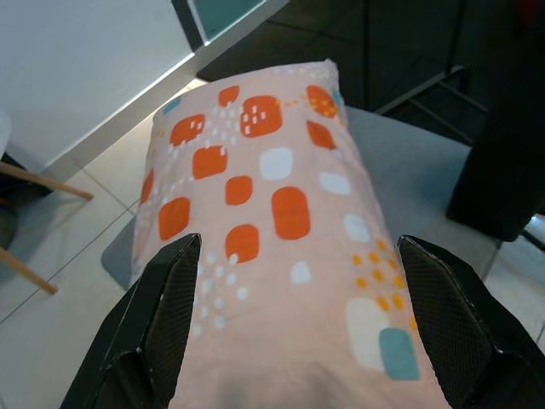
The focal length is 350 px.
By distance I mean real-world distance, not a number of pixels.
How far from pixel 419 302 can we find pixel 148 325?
76 mm

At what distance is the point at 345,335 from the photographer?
1.108 feet

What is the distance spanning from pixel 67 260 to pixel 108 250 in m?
0.659

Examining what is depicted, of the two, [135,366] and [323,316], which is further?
[323,316]

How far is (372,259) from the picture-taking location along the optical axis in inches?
15.57

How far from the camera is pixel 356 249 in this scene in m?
0.401

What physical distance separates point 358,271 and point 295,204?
11.4 cm

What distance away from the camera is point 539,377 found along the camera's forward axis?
0.063m

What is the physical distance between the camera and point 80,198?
1.349 meters

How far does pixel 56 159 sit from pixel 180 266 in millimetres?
1543

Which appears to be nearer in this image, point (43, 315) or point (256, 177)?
point (256, 177)

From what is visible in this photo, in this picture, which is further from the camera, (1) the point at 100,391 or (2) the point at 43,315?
(2) the point at 43,315

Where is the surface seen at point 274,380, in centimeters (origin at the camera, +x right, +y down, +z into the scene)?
(0.5, 17.4, 33.2)

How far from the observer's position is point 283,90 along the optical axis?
60.6 cm

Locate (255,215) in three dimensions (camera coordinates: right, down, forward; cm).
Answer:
(-1.7, 1.9, 42.9)

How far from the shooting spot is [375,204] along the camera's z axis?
482mm

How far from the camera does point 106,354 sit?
6.5 centimetres
